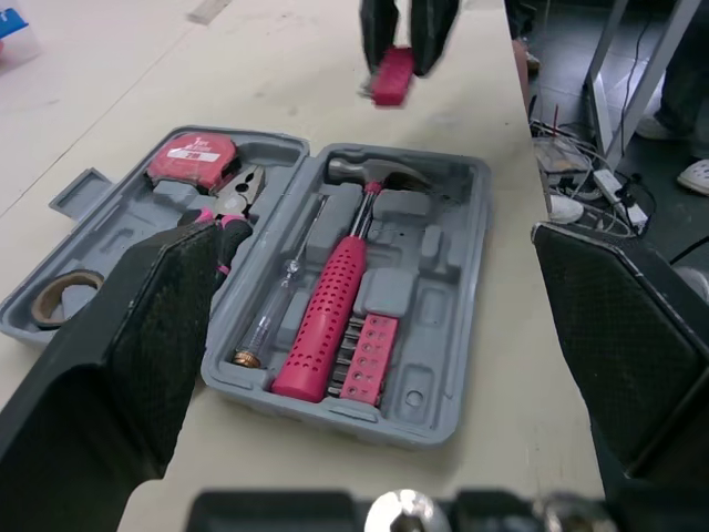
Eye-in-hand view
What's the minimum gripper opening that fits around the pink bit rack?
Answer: 1.6 cm
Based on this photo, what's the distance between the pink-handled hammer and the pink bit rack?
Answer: 2.7 cm
